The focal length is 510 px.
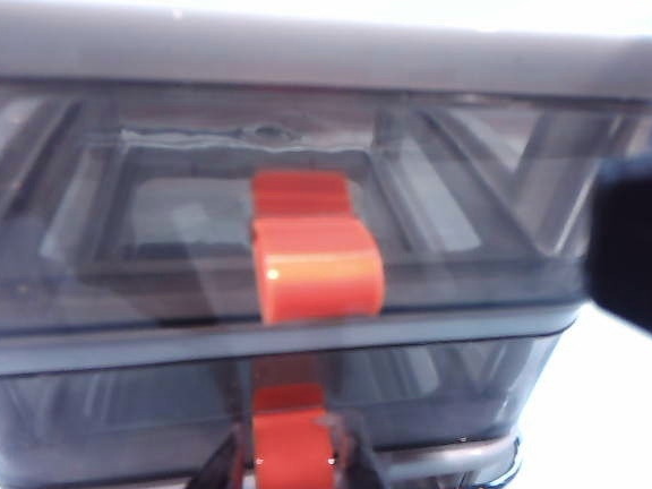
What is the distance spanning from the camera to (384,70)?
76mm

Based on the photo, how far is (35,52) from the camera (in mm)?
69

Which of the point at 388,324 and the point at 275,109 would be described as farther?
the point at 388,324

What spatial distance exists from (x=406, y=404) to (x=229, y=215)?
0.064m

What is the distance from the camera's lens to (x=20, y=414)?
11.0 centimetres

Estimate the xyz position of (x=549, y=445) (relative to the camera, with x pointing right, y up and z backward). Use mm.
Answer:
(89, -80, -201)

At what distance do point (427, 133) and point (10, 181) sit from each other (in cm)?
6.6

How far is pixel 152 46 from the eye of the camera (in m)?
0.071

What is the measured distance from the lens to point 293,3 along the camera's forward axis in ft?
0.237

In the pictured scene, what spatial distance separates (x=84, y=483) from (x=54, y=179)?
8.0cm

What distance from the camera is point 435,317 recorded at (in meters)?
0.104

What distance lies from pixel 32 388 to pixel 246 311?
1.89 inches

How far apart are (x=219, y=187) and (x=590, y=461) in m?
0.189

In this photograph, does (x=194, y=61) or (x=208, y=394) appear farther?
(x=208, y=394)

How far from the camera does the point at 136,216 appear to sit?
8.8 cm

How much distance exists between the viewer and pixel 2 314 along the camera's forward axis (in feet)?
0.314

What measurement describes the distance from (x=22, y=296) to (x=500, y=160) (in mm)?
88

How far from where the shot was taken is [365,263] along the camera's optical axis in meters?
0.081

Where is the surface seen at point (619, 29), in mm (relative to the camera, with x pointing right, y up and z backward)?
(46, 34, -79)

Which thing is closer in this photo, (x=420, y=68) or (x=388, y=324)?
(x=420, y=68)

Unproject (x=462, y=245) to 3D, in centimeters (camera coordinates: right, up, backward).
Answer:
(2.6, 0.0, -9.8)
